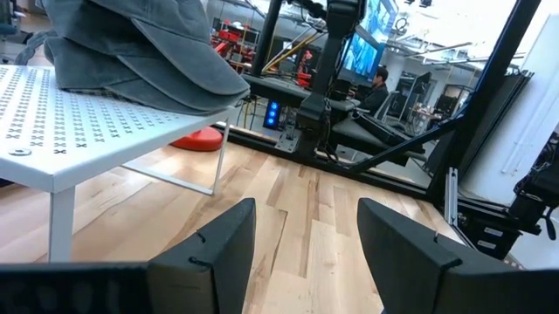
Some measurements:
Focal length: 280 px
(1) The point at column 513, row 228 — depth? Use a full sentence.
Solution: The scene depth at the point at column 513, row 228 is 0.733 m.
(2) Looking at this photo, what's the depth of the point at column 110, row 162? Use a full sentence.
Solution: Relative to the camera, the point at column 110, row 162 sits at a depth of 0.190 m.
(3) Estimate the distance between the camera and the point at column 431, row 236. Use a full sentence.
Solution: The estimated depth of the point at column 431, row 236 from the camera is 0.072 m.
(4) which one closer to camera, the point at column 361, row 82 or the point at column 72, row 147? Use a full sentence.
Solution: Between the point at column 361, row 82 and the point at column 72, row 147, the lens is nearest to the point at column 72, row 147.
